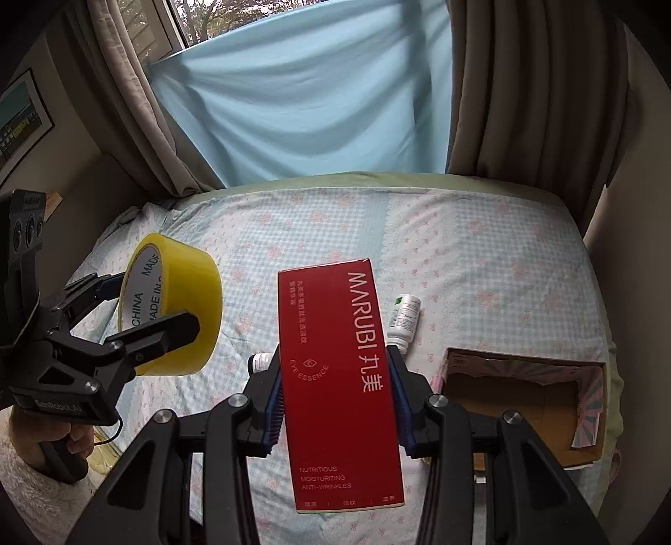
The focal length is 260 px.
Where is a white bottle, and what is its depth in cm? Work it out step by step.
Pixel: (403, 319)
Edge pixels: (390, 321), (416, 328)
Span in the image = sqrt((416 - 390)^2 + (328 - 321)^2) = 27 px
Physical span: about 4.9 cm
Depth = focal length * physical span / span in the image = 260 * 4.9 / 27 = 47.2 cm
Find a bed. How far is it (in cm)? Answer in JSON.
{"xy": [482, 260], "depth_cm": 50.4}
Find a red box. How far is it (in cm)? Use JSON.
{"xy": [340, 377], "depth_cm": 8.7}
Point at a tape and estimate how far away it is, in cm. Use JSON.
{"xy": [176, 302], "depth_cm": 12.3}
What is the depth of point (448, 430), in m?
0.06
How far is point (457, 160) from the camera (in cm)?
68.2
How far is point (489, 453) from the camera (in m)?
0.06
